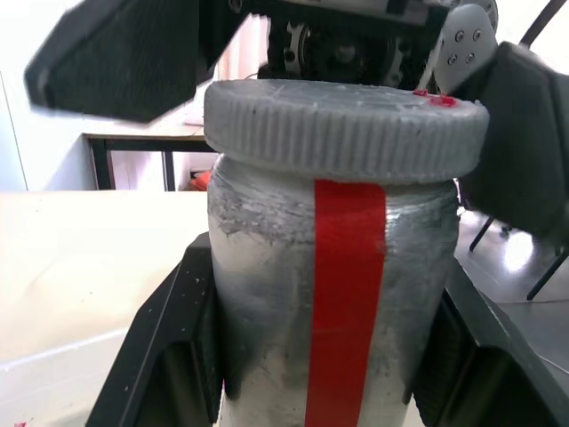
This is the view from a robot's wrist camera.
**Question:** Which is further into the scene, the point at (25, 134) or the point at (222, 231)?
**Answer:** the point at (25, 134)

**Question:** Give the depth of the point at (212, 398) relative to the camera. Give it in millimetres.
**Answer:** 66 millimetres

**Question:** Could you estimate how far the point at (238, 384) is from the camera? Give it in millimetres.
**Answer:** 69 millimetres

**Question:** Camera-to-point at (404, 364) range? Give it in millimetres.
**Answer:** 64 millimetres

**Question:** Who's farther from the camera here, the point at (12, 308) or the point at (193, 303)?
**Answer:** the point at (12, 308)

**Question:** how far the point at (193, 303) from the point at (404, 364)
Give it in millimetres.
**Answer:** 40 millimetres

